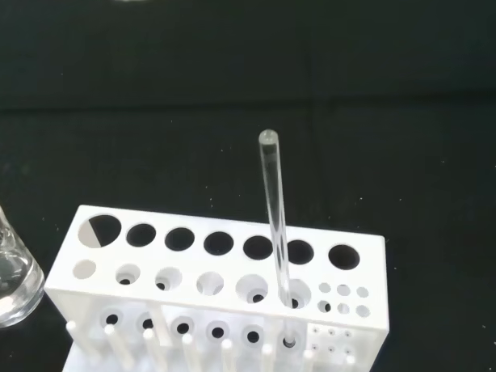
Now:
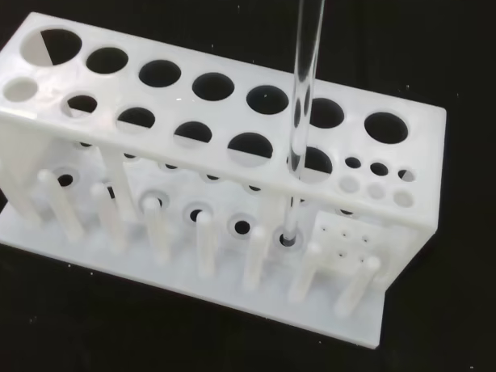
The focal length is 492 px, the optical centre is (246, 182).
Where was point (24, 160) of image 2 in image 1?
[82, 311]
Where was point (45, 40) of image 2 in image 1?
[92, 224]
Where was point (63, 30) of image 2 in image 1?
[105, 215]
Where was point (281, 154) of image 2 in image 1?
[274, 289]
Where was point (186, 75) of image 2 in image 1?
[198, 237]
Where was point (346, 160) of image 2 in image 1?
[320, 286]
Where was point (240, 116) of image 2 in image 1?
[240, 263]
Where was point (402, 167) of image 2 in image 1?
[359, 287]
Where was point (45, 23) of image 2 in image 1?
[92, 213]
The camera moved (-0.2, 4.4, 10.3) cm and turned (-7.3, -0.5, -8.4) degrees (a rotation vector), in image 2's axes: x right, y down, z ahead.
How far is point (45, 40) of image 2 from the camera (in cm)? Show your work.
Match in image 1: (92, 224)
Lens distortion: small
Without the rotation = (92, 224) rotated by (7.3, 0.5, 8.4) degrees = (97, 139)
Disparity in y = 139 − 40 = 99 px
Pixels from centre = 139 − 182 = -43 px
Depth = (focal length × move down − pixels from centre × move ahead) ÷ disparity = (492 × 4.4 − (-43) × 10.3) ÷ 99 = (2164.8 − (-442.9)) ÷ 99 = 2607.7 ÷ 99 = 26.3 cm
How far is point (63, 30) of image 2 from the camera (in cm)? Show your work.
Match in image 1: (105, 215)
Lens distortion: small
Without the rotation = (105, 215) rotated by (7.3, 0.5, 8.4) degrees = (111, 132)
Disparity in y = 132 − 30 = 102 px
Pixels from centre = 132 − 182 = -50 px
Depth = (focal length × move down − pixels from centre × move ahead) ÷ disparity = (492 × 4.4 − (-50) × 10.3) ÷ 102 = (2164.8 − (-515)) ÷ 102 = 2679.8 ÷ 102 = 26.3 cm
